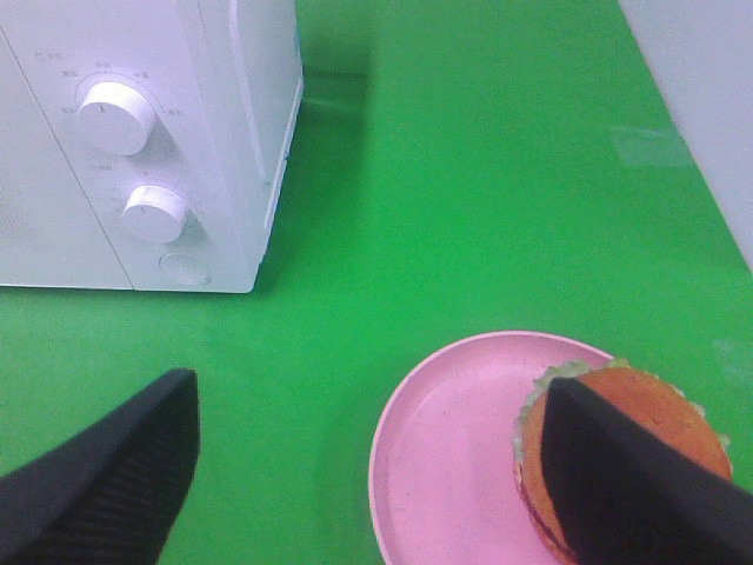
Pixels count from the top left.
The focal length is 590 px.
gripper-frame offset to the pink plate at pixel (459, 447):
right 5.7 cm / down 17.6 cm / forward 20.9 cm
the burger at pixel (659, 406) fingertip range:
22.3 cm
